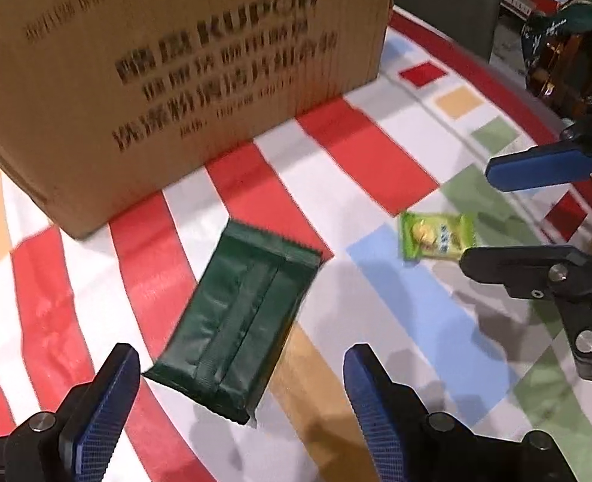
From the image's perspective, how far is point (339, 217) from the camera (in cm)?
19.1

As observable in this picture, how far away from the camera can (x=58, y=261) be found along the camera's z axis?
0.181 metres

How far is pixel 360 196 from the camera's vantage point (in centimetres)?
19.7

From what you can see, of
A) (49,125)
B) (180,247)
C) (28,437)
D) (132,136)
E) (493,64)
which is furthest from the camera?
(493,64)

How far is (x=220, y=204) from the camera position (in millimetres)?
195

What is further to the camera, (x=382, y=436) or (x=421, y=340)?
(x=421, y=340)

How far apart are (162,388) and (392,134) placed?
0.631 feet

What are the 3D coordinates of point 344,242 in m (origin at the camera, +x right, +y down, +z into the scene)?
(0.024, 0.001, 0.185)

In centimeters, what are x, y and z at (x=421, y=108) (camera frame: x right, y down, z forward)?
(8.7, -8.9, 22.9)

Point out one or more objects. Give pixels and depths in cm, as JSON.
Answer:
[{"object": "cardboard box", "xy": [173, 51], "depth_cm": 13.2}, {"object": "tablecloth", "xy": [396, 158], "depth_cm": 20.9}]

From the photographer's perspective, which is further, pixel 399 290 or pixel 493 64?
pixel 493 64

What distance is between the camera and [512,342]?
0.159 m

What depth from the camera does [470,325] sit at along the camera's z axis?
0.538 ft

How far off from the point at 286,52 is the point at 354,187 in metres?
0.080

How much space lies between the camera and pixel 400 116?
22.5 cm

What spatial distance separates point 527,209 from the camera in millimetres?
194

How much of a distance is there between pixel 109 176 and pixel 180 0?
0.306 ft

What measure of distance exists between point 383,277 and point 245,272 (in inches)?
2.63
